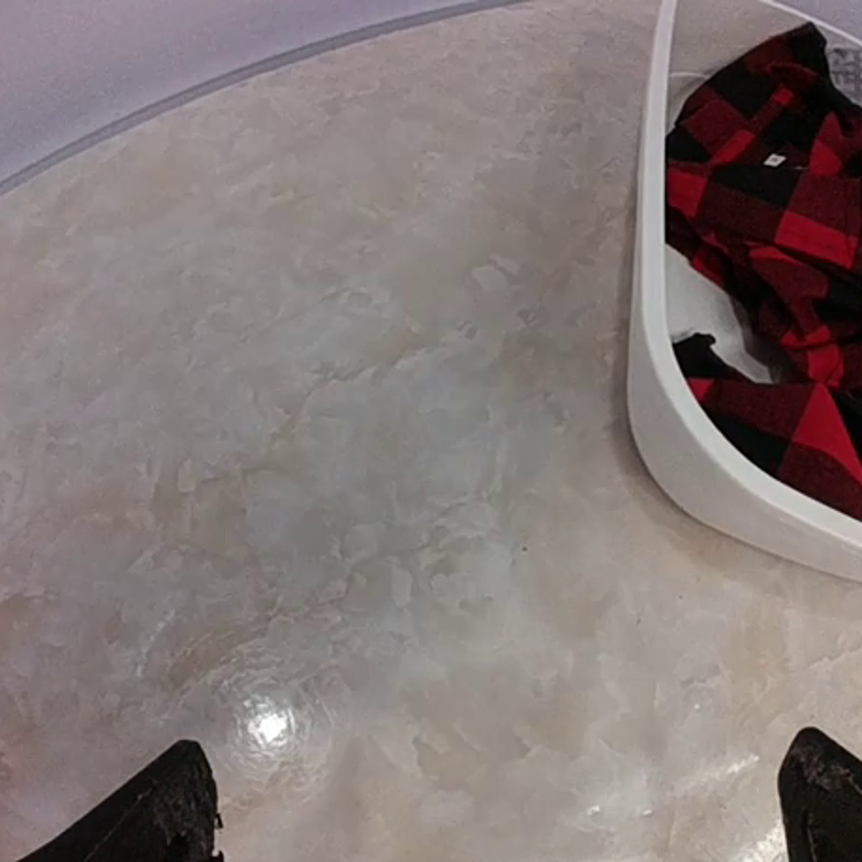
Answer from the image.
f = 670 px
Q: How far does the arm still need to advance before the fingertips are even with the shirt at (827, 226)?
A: About 21.8 centimeters, forward only.
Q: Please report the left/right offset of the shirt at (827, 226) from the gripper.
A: That's 15.4 centimeters to the right.
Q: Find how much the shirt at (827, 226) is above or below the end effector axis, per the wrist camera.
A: Jog 6.4 centimeters up.
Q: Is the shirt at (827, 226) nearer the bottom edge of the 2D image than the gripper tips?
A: No.
